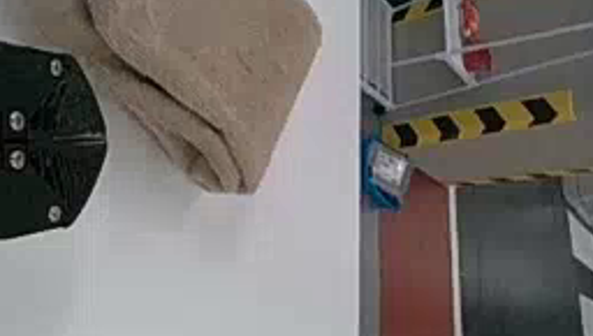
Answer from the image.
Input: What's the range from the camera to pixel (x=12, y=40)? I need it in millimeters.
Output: Around 239 millimeters.
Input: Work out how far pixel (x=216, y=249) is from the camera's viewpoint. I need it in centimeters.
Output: It's 33.3 centimeters away.
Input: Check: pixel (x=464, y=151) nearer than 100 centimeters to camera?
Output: No.
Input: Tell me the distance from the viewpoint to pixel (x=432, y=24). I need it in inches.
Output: 91.1 inches or so.
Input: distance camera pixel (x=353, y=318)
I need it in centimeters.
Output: It's 45.9 centimeters away.
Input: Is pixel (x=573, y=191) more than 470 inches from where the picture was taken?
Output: No.
